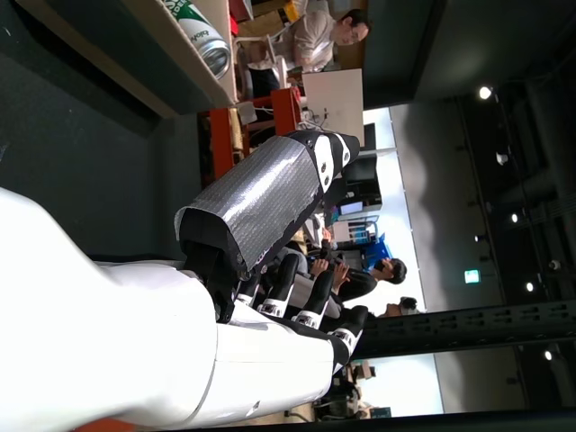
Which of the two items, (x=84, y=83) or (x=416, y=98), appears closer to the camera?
(x=84, y=83)

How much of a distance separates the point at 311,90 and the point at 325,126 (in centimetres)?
22.9

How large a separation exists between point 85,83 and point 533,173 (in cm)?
608.1

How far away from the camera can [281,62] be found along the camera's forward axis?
198.6cm

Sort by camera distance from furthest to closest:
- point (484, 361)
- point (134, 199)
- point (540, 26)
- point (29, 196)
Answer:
1. point (484, 361)
2. point (540, 26)
3. point (134, 199)
4. point (29, 196)

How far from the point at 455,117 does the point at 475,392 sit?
13.822ft

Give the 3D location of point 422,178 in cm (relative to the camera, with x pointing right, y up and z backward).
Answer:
(206.3, 62.3, -554.3)

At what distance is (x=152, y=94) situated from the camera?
15.30 inches

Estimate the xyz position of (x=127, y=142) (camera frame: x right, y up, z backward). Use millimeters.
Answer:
(-169, 78, -364)

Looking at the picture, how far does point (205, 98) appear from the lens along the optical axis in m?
0.410

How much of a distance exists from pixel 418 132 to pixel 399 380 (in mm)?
3871

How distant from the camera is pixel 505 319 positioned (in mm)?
389

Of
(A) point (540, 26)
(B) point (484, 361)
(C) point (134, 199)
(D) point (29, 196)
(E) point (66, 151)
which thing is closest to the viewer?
(D) point (29, 196)

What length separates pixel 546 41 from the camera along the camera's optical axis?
4580 millimetres

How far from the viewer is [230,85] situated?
43.4 cm

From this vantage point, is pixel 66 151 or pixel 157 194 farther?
pixel 157 194

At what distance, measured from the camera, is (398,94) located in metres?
5.764

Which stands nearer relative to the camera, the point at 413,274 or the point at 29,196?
the point at 29,196

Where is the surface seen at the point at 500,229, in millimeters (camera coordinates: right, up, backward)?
(3176, -177, -5316)

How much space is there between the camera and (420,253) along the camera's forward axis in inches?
214.04

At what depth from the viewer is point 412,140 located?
5626mm

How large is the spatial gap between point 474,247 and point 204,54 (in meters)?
5.811

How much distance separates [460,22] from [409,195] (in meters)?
2.415
